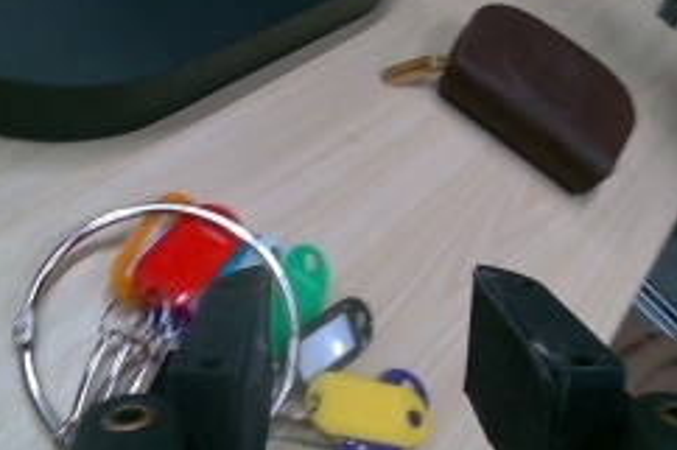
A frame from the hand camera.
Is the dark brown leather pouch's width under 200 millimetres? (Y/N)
Y.
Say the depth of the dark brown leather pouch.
306 millimetres.
